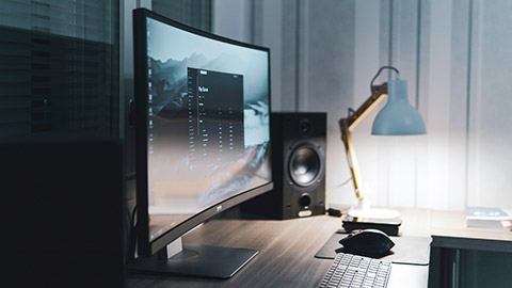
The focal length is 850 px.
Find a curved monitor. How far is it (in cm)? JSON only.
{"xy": [195, 127], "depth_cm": 161.1}
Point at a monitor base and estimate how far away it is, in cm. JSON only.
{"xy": [196, 262], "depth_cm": 167.9}
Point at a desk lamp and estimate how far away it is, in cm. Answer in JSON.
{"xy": [382, 126], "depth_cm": 204.8}
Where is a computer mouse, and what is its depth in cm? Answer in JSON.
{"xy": [367, 243], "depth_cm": 176.8}
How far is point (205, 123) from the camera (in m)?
1.65
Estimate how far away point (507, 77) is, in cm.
225.5
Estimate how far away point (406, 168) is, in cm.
236.9
